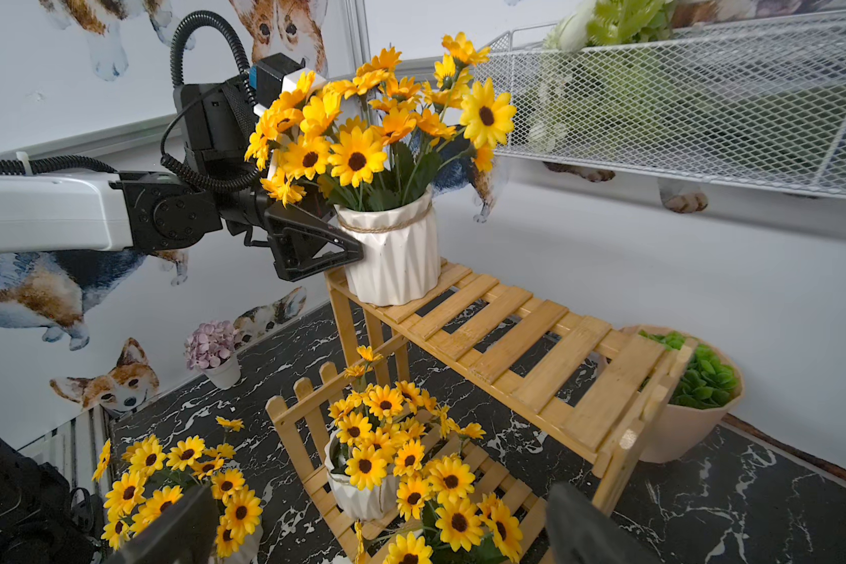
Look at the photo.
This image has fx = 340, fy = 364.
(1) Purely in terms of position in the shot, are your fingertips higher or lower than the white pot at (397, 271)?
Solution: Lower
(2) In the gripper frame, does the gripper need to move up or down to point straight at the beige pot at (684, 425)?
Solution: Down
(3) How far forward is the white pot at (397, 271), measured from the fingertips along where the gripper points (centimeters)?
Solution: 20.9 cm
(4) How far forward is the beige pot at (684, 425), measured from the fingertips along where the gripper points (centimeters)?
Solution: 22.1 cm
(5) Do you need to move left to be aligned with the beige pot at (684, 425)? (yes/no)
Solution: No
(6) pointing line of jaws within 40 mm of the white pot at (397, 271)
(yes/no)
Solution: Yes
